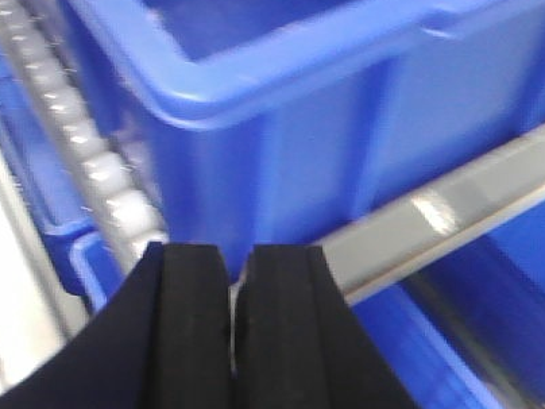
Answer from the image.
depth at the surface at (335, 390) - 85 mm
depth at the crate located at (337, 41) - 247 mm
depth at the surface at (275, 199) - 330 mm
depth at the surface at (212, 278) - 109 mm
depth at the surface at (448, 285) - 956 mm
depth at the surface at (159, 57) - 233 mm
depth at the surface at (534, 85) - 406 mm
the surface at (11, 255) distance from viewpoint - 357 mm
